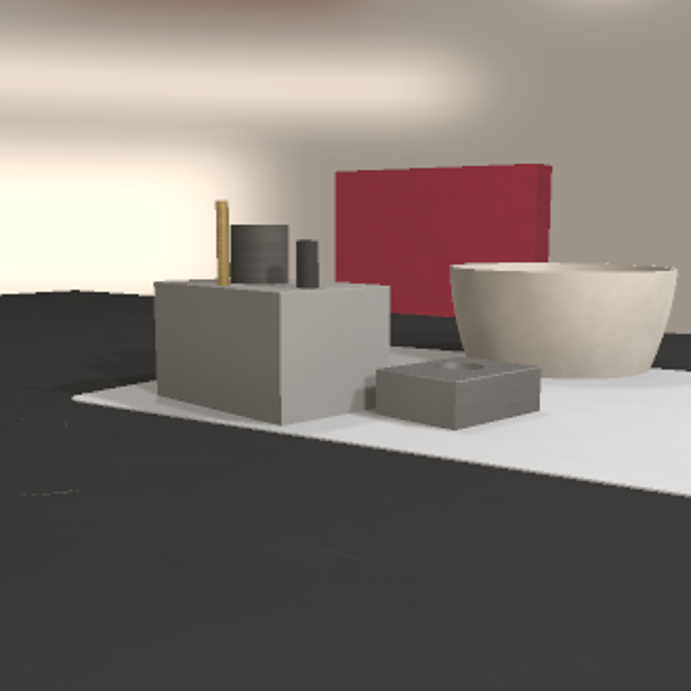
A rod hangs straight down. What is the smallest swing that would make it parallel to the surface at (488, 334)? 15°
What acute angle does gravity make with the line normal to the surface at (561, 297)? 83°
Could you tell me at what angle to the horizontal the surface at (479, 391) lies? 90°
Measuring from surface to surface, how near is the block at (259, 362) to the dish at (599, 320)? 0.112 meters
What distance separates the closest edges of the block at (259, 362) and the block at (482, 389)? 0.010 meters
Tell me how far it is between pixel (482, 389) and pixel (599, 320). 0.148 meters
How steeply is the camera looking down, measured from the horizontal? 7°
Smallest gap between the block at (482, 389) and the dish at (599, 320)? 0.075 meters
